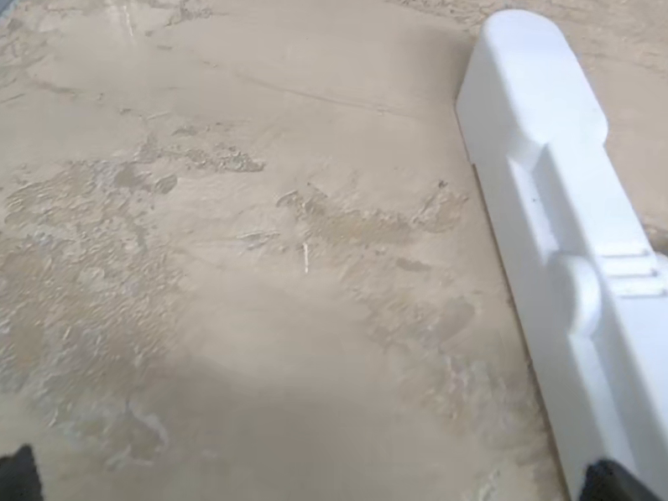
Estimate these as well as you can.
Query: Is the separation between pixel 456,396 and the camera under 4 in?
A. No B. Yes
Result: A
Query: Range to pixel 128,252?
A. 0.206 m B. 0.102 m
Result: A
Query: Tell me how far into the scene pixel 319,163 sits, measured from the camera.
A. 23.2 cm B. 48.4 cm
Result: A
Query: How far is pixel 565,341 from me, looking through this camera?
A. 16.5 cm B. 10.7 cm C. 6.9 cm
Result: A
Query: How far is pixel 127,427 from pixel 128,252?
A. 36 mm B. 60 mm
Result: B
